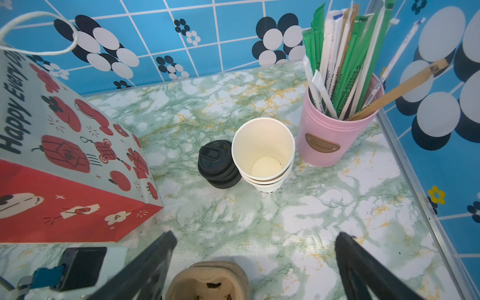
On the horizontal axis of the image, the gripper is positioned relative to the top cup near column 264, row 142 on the left.
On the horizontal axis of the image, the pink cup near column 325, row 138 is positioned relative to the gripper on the right.
